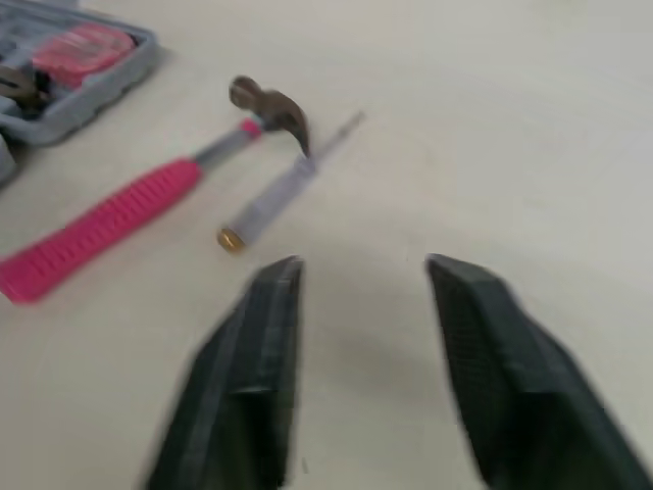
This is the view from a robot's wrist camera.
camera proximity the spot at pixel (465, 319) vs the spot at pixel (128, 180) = the spot at pixel (465, 319)
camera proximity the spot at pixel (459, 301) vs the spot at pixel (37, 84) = the spot at pixel (459, 301)
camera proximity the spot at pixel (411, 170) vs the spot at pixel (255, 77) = the spot at pixel (411, 170)
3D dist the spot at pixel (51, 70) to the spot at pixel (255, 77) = 5.1 inches
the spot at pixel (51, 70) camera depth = 10.0 inches
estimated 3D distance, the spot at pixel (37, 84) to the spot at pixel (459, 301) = 11.4 inches
